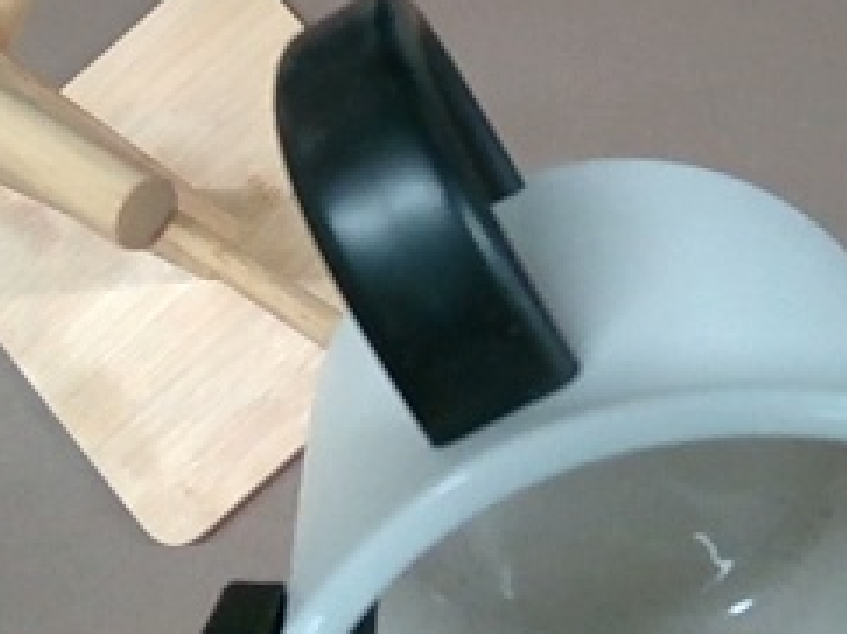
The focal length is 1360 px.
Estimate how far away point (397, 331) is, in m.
0.113
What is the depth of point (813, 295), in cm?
13.3
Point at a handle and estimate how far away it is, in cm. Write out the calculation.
Pixel: (397, 155)
Edges: (323, 17), (518, 409)
Size in the image = √((518 - 323)² + (409 - 17)²) = 438 px
Physical size ≈ 3.8 cm
Distance = focal length × physical size / size in the image = 1360 × 3.8 / 438 = 11.8 cm
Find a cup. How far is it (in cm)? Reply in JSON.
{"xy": [659, 495], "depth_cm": 20.0}
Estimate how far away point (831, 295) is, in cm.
13.6
